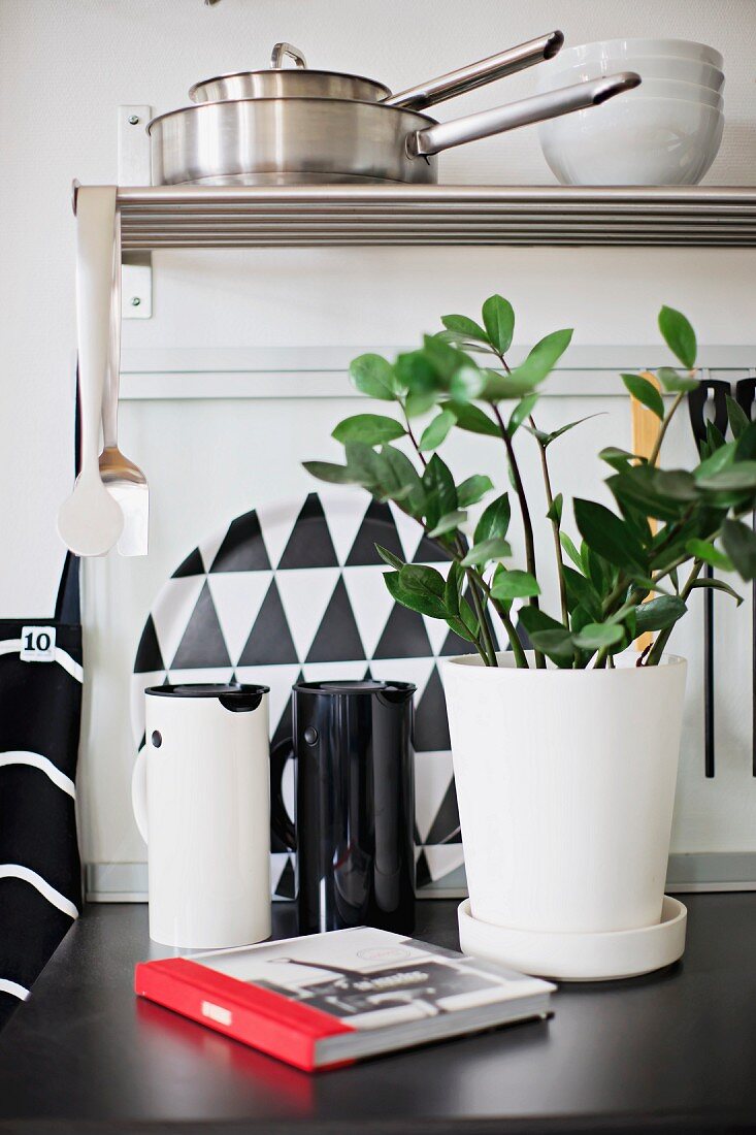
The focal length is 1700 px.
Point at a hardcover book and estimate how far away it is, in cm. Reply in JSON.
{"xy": [342, 995], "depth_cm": 120.0}
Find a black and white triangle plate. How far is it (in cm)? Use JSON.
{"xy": [313, 634], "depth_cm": 157.0}
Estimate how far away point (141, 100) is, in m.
1.574
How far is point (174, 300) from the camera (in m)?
1.570
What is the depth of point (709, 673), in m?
1.562
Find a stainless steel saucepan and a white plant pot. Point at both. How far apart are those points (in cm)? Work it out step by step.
Stainless steel saucepan: at (341, 132), depth ≈ 136.4 cm
White plant pot: at (564, 791), depth ≈ 128.1 cm
Difference across the image ≈ 54.5 cm
Depth difference = 136.4 - 128.1 = 8.3 cm
Straight-line distance = √(difference across the image² + depth difference²) = √(54.5² + 8.3²) = 55.1 cm
